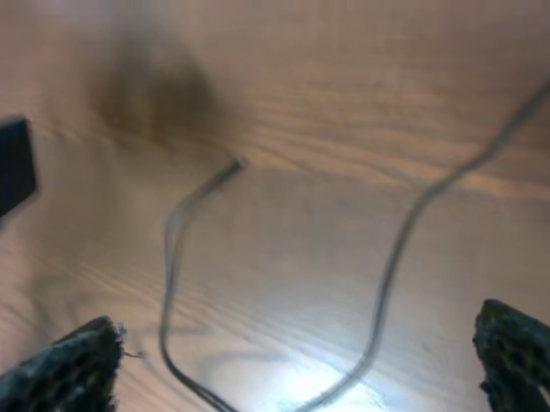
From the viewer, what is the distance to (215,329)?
0.383 metres

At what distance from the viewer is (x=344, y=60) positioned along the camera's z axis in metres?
0.378

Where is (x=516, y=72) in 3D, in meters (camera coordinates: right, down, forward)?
(0.206, -0.114, 0.308)

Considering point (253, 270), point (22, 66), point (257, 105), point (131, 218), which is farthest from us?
point (22, 66)

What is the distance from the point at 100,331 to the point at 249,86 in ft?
1.221

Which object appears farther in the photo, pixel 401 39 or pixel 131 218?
pixel 131 218

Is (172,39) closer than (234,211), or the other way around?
(234,211)

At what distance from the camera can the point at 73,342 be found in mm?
80

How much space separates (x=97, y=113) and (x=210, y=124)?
0.196 m

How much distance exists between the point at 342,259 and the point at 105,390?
10.64 inches

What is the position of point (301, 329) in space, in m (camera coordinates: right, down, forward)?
(0.025, 0.114, 0.345)

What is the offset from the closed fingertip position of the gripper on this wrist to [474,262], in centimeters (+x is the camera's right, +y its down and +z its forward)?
(16.0, 1.2, 20.1)

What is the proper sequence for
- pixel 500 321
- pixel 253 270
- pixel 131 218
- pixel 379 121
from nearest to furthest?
1. pixel 500 321
2. pixel 379 121
3. pixel 253 270
4. pixel 131 218

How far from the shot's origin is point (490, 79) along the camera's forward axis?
1.036ft

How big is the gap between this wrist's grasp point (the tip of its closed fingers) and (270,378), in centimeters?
28.4

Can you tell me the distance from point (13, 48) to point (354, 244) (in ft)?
2.250

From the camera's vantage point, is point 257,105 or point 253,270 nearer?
point 253,270

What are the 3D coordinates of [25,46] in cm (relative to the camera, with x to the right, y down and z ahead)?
(-42.3, -27.1, 63.6)

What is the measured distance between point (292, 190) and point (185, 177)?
0.138m

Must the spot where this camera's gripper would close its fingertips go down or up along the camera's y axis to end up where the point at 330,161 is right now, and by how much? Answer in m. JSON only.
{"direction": "up", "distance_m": 0.078}

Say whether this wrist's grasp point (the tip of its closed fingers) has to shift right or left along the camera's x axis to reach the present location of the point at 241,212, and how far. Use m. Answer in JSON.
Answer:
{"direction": "left", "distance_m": 0.038}

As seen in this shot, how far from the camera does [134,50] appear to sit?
51.6 cm

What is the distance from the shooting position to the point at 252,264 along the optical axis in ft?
1.245

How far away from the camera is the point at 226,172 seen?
41.4cm

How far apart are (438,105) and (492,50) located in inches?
2.55

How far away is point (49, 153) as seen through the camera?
1.816 feet

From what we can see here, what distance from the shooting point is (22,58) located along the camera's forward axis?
63.3cm
